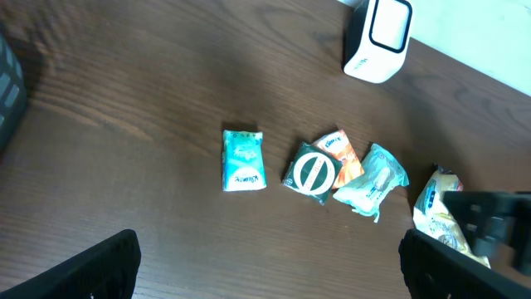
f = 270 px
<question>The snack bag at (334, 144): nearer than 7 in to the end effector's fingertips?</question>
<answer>No.</answer>
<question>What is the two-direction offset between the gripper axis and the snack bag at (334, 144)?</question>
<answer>3.8 in right, 3.6 in down.</answer>
